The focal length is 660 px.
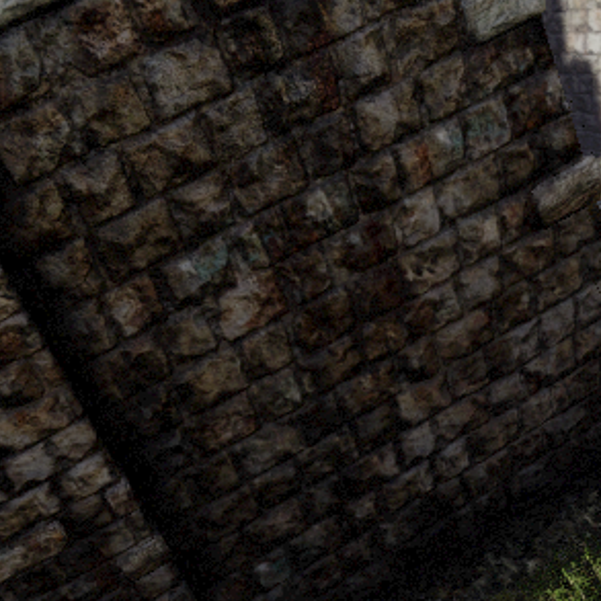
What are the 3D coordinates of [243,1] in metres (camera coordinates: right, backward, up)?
(-0.43, -4.63, 2.06)

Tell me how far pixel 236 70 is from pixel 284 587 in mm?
5124

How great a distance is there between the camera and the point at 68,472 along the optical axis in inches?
189

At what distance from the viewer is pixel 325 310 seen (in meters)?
5.91

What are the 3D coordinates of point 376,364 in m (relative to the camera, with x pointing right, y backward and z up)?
(0.68, -6.39, -0.62)

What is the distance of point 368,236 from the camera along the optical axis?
586cm

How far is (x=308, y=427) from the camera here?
627 centimetres

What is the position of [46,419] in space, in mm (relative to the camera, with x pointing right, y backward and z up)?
(-1879, -4576, -879)

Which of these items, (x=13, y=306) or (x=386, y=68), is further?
(x=386, y=68)

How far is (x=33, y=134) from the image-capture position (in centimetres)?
431

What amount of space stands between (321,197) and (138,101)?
5.56 ft

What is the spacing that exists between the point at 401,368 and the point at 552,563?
302 centimetres

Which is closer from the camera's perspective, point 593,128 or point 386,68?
point 386,68

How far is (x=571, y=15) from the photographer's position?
16383 mm

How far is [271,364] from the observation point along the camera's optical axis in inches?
230

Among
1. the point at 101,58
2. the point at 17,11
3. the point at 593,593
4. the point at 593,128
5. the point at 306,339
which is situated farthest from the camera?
the point at 593,128

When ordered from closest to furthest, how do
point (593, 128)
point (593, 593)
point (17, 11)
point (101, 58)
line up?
point (17, 11) < point (101, 58) < point (593, 593) < point (593, 128)

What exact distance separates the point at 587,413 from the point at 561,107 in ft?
11.9

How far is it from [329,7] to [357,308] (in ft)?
8.16

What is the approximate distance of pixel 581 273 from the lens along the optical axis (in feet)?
23.7

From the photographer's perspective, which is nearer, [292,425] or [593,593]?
[292,425]

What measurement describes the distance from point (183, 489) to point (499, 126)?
168 inches

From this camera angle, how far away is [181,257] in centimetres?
510
